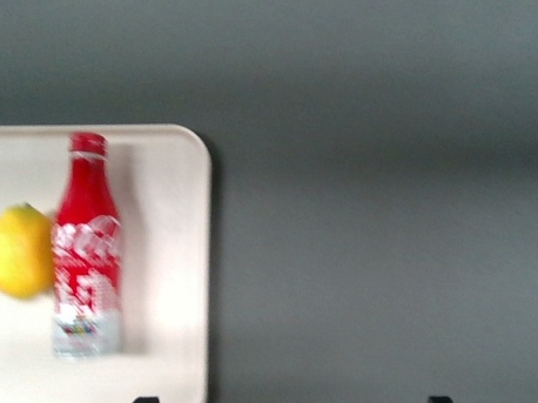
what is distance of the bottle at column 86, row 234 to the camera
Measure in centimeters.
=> Around 36.5 centimeters.
